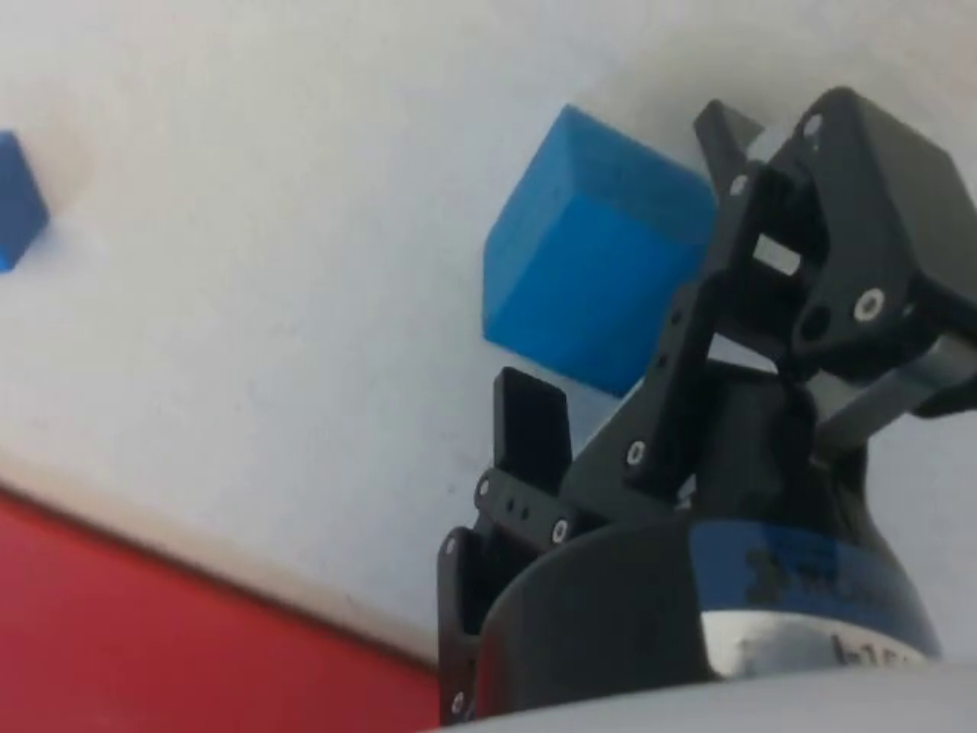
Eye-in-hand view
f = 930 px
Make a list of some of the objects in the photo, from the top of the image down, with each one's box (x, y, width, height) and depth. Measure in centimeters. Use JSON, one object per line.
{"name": "blue cube", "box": [482, 107, 234, 289], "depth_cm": 22.6}
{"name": "blue cube", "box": [0, 131, 49, 141], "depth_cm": 26.8}

